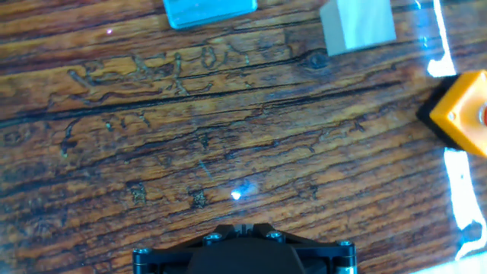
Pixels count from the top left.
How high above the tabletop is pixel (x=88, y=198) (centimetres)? 0.0
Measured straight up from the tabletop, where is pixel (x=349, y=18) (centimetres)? 5.8
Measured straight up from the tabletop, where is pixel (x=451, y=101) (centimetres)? 5.2
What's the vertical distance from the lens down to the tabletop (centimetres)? 43.9
